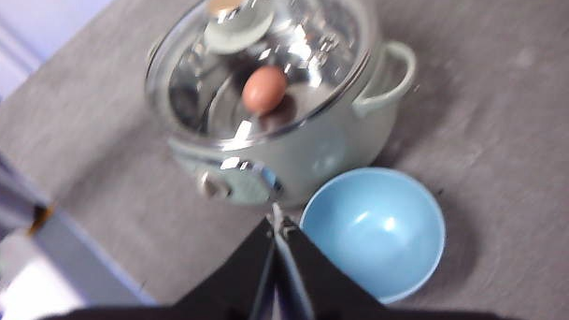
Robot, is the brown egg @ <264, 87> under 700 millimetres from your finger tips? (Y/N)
Y

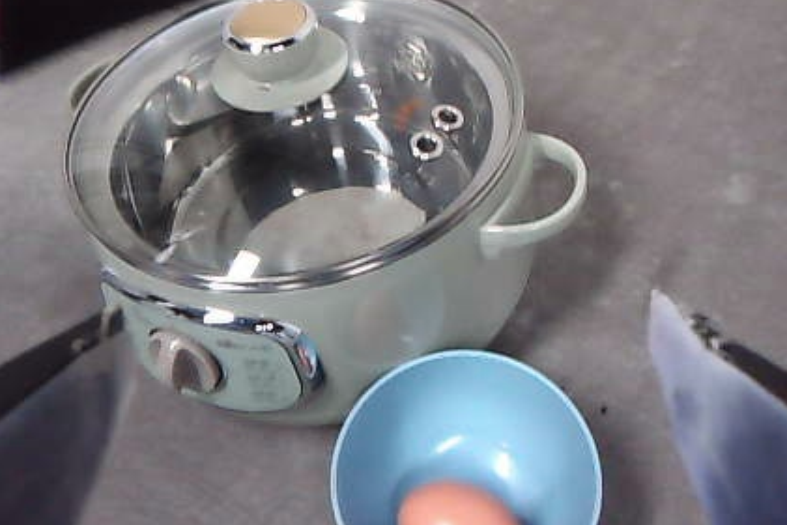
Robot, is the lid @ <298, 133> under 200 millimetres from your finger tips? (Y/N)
N

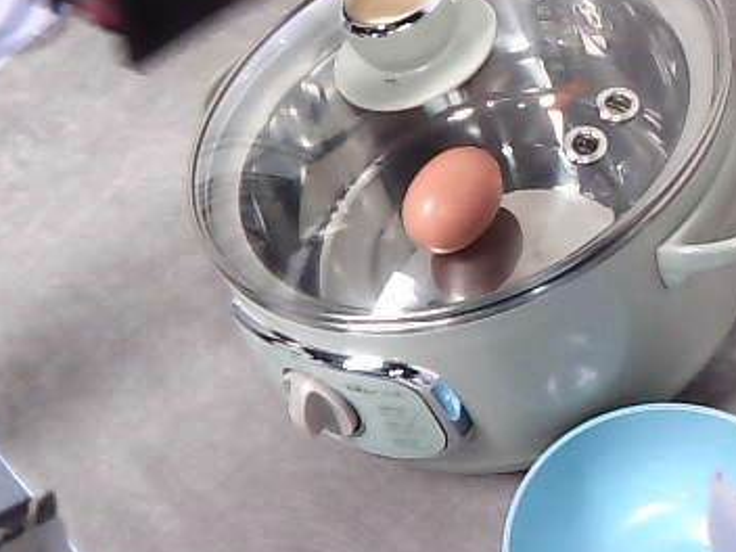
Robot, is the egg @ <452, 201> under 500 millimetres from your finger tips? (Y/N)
Y

